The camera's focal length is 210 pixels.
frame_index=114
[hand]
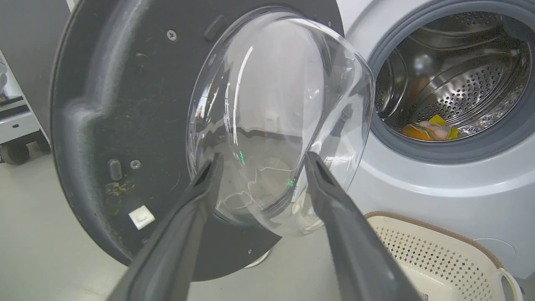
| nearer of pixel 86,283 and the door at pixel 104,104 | The door at pixel 104,104 |
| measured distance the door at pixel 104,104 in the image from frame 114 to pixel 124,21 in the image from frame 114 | 6.0 centimetres |
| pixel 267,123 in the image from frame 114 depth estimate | 20.0 centimetres |
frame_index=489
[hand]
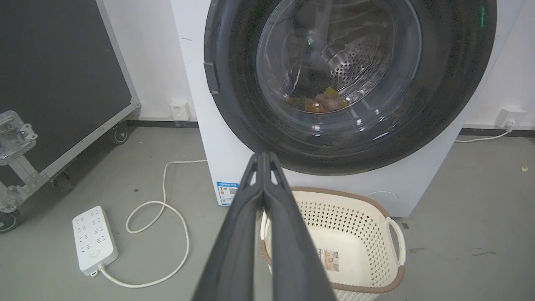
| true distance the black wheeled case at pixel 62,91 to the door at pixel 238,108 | 75.7 centimetres |
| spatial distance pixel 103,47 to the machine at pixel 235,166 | 87.2 centimetres |
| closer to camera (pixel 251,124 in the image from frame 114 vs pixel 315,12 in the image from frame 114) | Pixel 251,124 in the image from frame 114 |
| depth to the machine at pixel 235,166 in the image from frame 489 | 57.5 centimetres |
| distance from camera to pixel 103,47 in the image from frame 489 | 88.0 centimetres |
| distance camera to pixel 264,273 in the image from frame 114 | 59.2 centimetres |
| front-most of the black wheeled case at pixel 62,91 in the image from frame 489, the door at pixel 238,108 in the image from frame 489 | The door |
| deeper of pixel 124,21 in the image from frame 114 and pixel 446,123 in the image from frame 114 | Pixel 446,123 in the image from frame 114 |
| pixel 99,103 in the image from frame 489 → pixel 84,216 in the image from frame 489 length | 49.3 centimetres |
